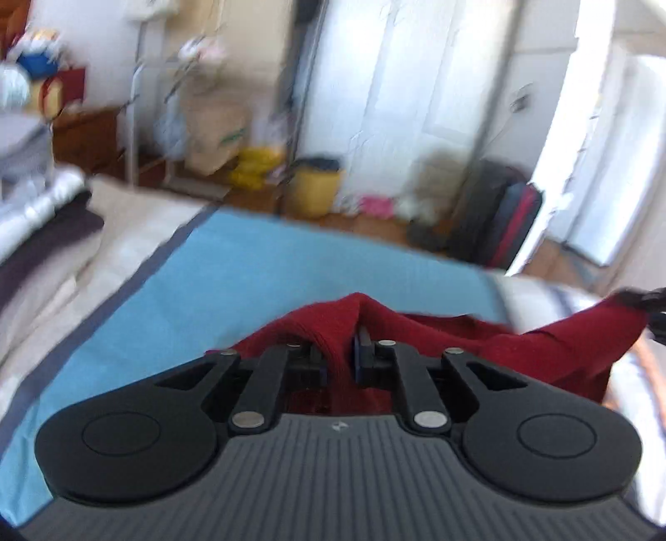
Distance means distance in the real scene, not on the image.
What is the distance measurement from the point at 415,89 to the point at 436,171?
51.3 cm

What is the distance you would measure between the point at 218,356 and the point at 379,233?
1.45m

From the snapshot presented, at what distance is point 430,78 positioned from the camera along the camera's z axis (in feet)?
4.73

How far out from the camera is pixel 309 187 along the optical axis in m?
1.40

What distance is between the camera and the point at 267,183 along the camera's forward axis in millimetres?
1626

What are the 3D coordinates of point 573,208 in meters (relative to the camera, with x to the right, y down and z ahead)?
(2.035, -0.460, 2.120)

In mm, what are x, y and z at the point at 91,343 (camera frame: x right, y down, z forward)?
(-256, 86, 237)

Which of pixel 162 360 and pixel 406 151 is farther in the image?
pixel 406 151

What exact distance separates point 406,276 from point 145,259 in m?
0.38

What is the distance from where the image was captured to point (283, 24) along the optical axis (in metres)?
1.31

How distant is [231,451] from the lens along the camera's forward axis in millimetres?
51

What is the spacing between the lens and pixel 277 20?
1296 mm

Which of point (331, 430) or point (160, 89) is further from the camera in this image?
point (160, 89)

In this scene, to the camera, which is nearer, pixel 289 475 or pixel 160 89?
pixel 289 475

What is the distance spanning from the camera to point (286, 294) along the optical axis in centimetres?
37.6

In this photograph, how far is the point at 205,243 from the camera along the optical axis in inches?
16.78

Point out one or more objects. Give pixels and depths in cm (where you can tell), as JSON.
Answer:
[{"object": "yellow bin", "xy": [314, 187], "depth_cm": 139.6}, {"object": "dark suitcase", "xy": [504, 217], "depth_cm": 105.3}, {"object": "dark red knit garment", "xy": [458, 333]}, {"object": "light blue sheet", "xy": [258, 266], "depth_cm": 40.9}]

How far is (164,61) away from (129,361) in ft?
3.61
